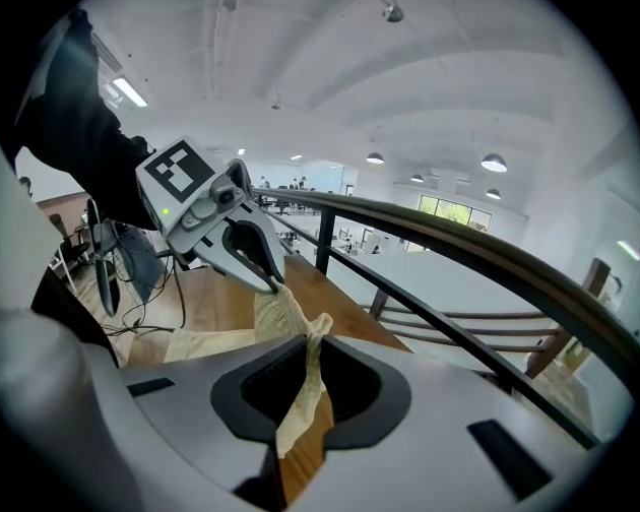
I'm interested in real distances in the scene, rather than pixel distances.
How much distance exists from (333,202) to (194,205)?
1.791 ft

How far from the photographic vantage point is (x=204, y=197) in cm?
13.1

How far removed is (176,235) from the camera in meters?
0.12

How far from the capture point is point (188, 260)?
13.2cm

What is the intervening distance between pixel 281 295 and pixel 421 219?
382 mm

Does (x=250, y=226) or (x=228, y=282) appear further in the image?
(x=228, y=282)

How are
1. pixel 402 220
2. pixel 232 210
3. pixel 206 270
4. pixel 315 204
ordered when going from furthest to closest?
pixel 315 204 → pixel 206 270 → pixel 402 220 → pixel 232 210

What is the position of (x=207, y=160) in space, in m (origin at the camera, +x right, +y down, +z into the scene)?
(-0.117, -0.102, 0.124)

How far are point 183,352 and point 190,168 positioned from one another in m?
0.33

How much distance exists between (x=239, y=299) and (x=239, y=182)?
57.0 cm

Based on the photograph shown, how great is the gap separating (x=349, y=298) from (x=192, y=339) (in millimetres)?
448

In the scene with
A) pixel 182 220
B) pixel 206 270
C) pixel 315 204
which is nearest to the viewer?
pixel 182 220

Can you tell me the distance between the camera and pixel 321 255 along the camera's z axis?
2.423ft

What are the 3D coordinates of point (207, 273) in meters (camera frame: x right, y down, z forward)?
(-0.417, 0.064, 0.490)

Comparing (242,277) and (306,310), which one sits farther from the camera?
(306,310)

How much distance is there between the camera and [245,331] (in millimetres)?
301

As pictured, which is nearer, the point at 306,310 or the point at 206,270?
the point at 306,310

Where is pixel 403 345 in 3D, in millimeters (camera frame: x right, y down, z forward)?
(213, 224, 325)

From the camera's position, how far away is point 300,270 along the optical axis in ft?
2.02

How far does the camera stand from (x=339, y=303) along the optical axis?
46.0cm

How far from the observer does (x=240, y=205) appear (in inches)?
6.84

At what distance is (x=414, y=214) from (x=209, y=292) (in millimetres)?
635

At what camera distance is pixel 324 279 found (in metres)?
0.58
